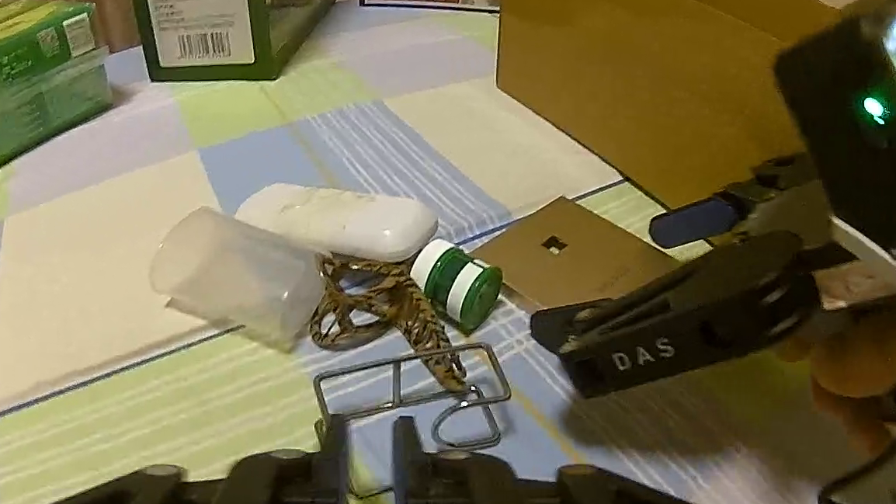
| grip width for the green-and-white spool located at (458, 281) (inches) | 1.0 |
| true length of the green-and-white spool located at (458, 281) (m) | 0.040 |
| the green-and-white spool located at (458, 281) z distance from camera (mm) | 245 |
